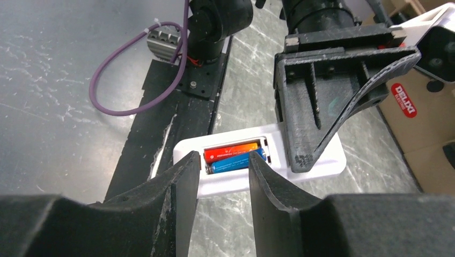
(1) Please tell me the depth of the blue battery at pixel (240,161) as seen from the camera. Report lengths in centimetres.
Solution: 17.5
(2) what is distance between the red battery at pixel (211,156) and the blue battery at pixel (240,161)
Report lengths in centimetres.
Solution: 2.3
